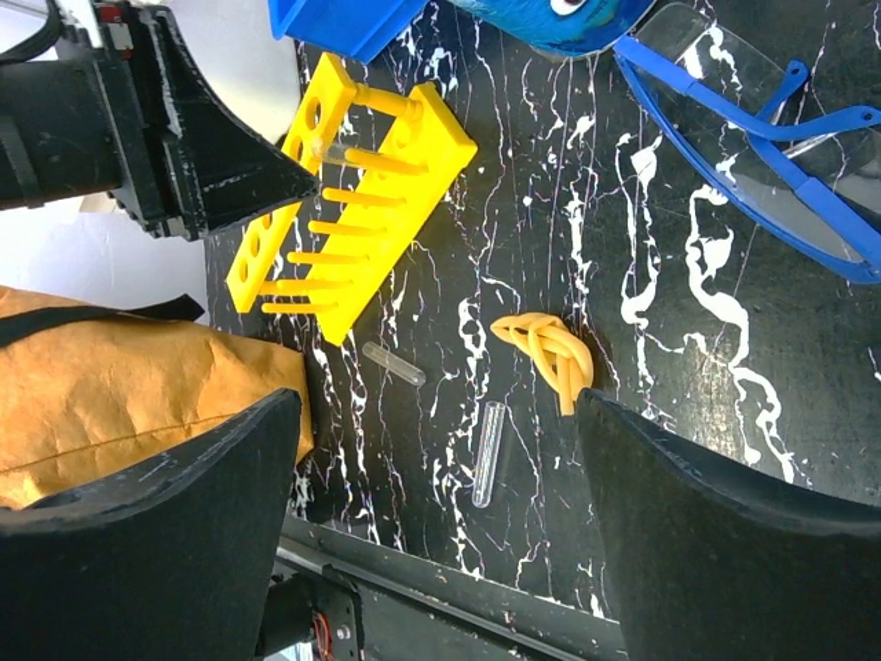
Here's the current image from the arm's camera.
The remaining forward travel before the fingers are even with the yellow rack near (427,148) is 27.7 centimeters.
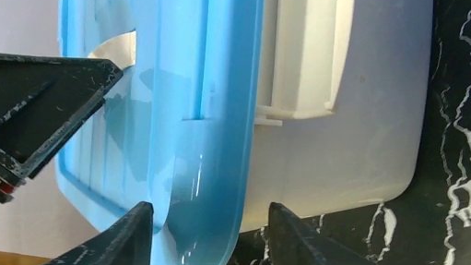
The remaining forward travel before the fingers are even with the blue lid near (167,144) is 2.9 centimeters.
